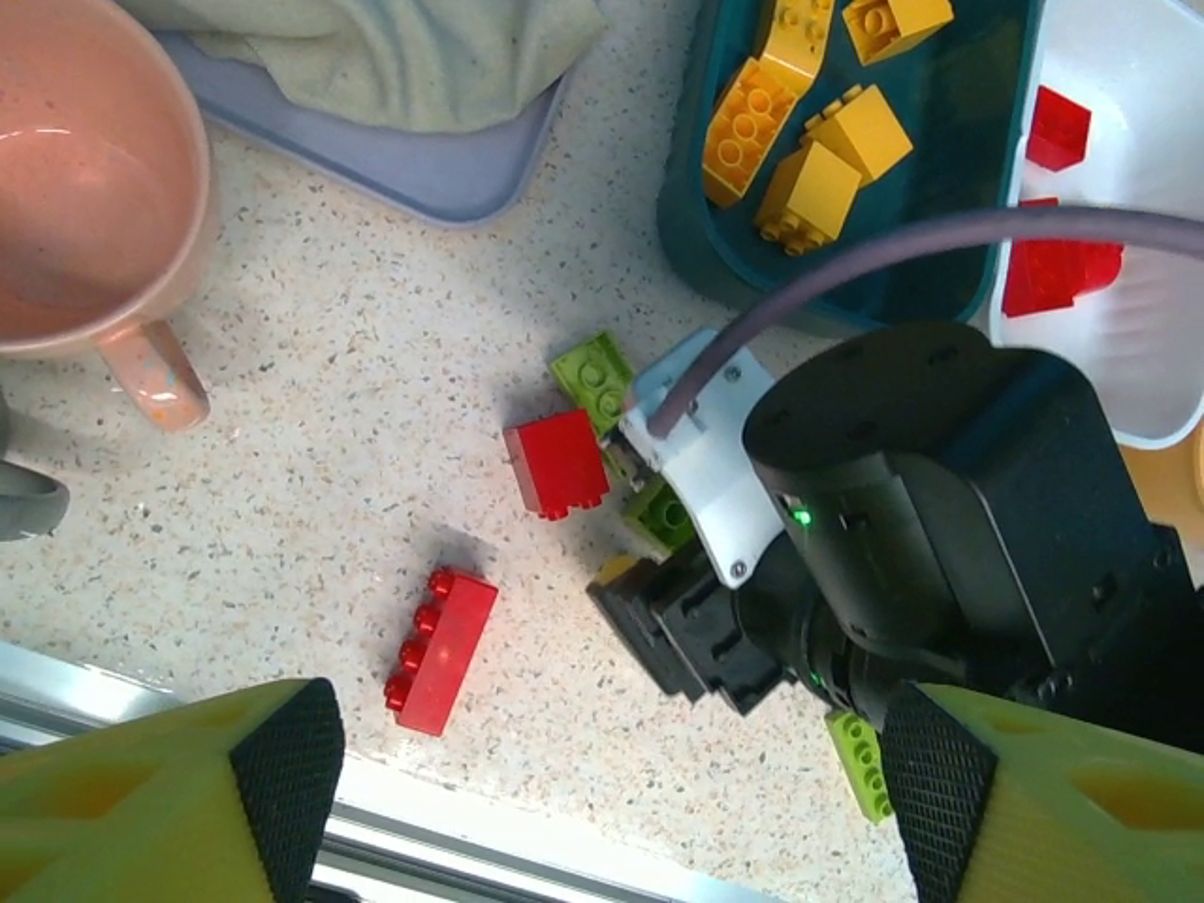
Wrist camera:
Prompt: Which way must the red lego located at column 448, row 621 move to reach the green lego located at column 855, row 738, left or right?
Response: right

Prompt: From what you can see, is the red lego located at column 448, row 621 narrow enough to fit between fingers opened to 0.6 in? Yes or no?
Response: no

